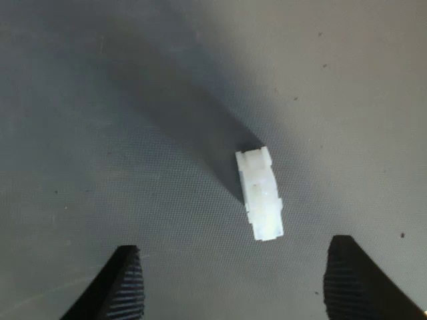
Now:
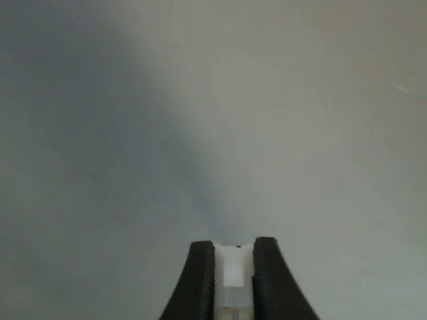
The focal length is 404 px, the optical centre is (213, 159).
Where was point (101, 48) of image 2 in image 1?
out of view
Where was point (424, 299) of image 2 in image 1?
[362, 223]
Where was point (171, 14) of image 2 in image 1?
out of view
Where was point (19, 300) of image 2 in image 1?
out of view
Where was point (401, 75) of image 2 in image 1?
out of view
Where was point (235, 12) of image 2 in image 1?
out of view
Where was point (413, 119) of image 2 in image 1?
out of view
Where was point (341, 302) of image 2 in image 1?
[221, 234]
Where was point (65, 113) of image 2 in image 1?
out of view
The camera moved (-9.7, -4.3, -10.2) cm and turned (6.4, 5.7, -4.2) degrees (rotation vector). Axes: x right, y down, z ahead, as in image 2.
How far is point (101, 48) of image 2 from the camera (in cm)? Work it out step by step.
Same point in image 1: out of view, so can't triangulate
Depth ≈ 19.8 cm
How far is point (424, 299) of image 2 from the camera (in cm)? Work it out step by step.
Same point in image 1: (362, 223)
Lens distortion: small
Corrected for the turn = (362, 223) rotated by (-6.4, -5.7, 4.2) degrees = (314, 277)
Parallax in x = 314 − 424 = -110 px
Pixels from centre = 314 − 213 = 101 px
Depth = (focal length × move right − pixels from centre × move ahead) ÷ parallax = (404 × (-9.7) − 101 × (-10.2)) ÷ (-110) = (-3918.8 − (-1030.2)) ÷ (-110) = -2888.6 ÷ (-110) = 26.3 cm
